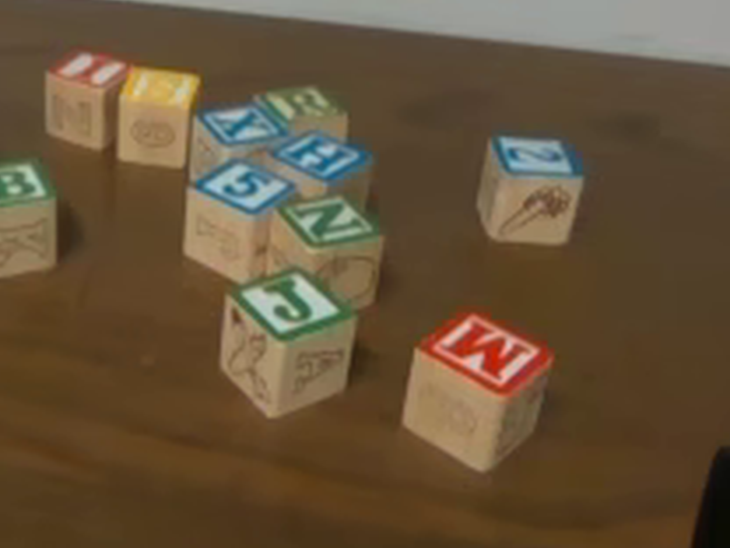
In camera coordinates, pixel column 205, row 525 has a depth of 32.6 cm.
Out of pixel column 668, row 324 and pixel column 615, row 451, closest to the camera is pixel column 615, row 451.
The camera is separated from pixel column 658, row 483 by 37.2 cm.
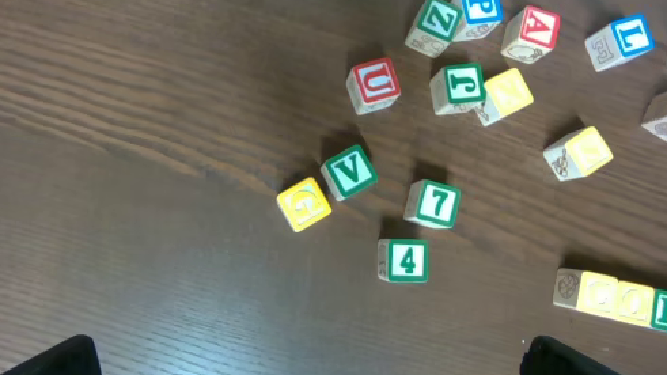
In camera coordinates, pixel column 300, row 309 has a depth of 33.6 cm.
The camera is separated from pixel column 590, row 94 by 39.0 cm.
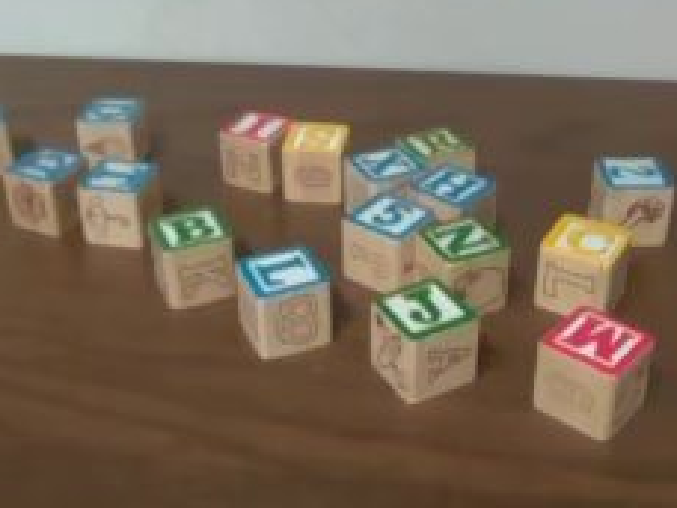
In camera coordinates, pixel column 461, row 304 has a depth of 36.5 cm.
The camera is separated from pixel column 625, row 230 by 40.0 cm.
